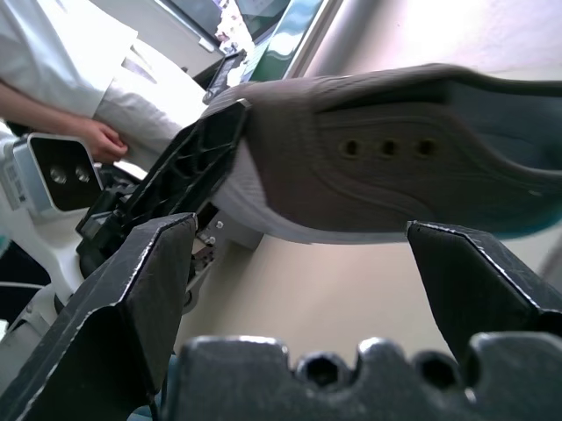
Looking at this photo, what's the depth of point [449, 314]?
8.4 cm.
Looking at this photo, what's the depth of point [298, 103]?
12.7 cm.
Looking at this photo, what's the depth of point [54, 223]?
16.6 cm.
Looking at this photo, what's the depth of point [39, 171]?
16.2 cm.
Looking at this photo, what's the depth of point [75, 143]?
18.0 cm.
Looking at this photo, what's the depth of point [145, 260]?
6.8 cm.
